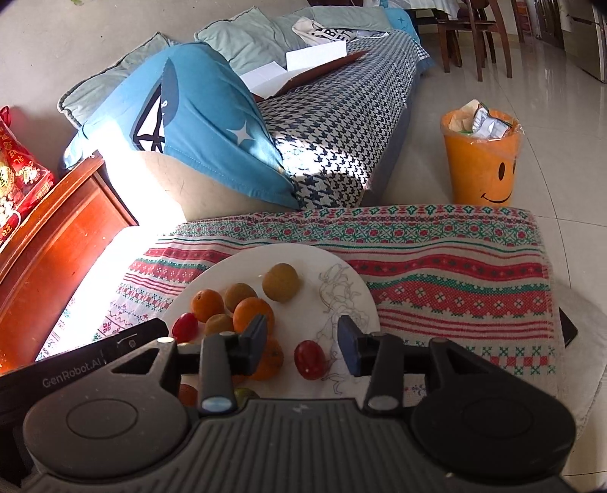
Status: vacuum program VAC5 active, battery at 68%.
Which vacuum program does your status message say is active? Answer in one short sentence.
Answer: The active vacuum program is VAC5.
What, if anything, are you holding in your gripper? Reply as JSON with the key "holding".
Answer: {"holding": null}
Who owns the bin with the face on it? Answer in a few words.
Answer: Can't tell from the photo.
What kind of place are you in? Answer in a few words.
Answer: A home living area.
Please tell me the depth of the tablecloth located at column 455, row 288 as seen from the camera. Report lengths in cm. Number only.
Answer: 17.5
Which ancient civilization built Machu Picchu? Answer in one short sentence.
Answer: Machu Picchu was built by the Inca.
